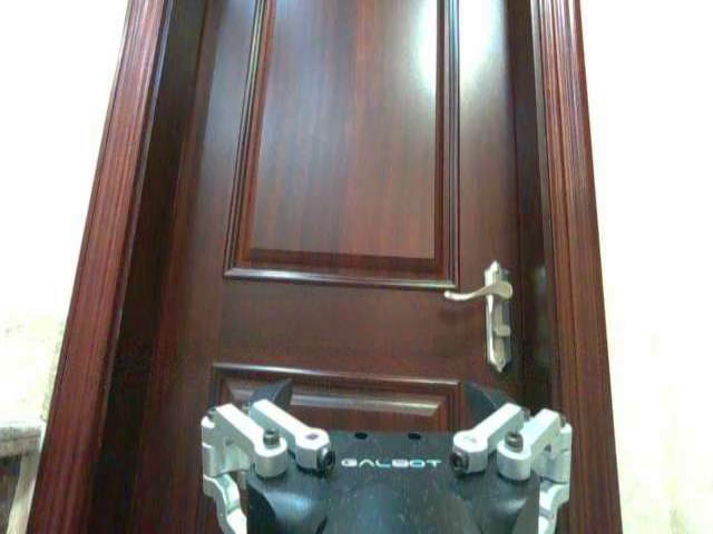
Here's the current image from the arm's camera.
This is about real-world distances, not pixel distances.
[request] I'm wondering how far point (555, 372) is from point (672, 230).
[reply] Somewhere around 25.3 centimetres.
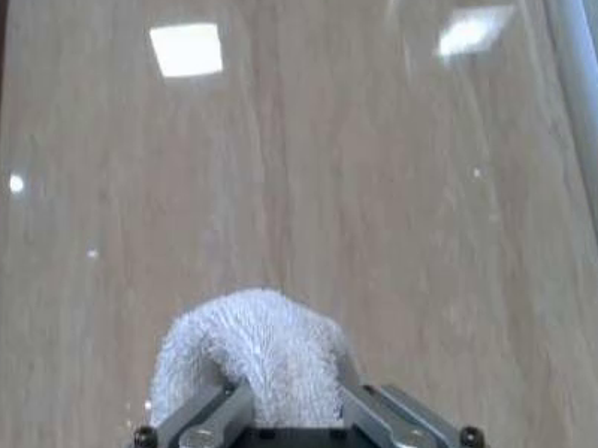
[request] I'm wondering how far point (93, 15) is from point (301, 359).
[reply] Somewhere around 35.1 centimetres.
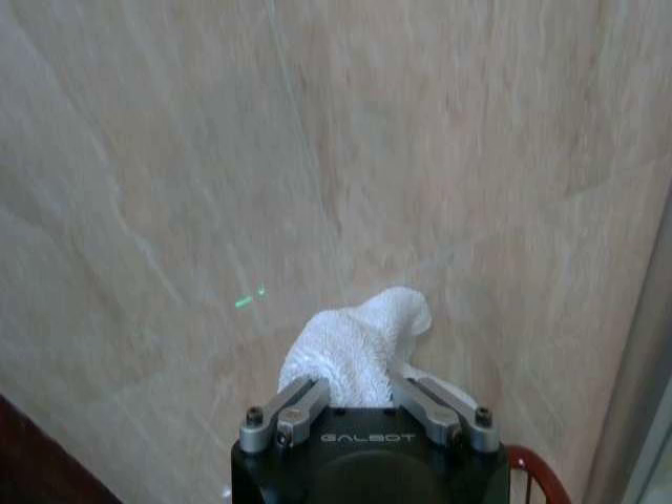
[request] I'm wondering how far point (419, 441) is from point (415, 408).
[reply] Somewhere around 1.4 centimetres.
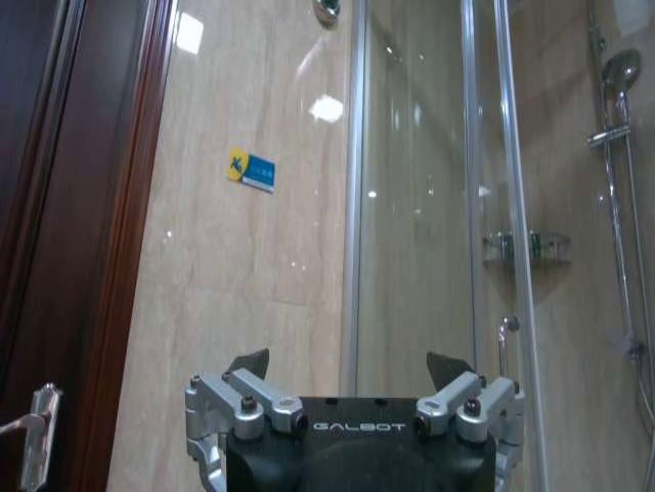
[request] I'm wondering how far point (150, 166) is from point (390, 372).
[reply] Somewhere around 67.8 centimetres.
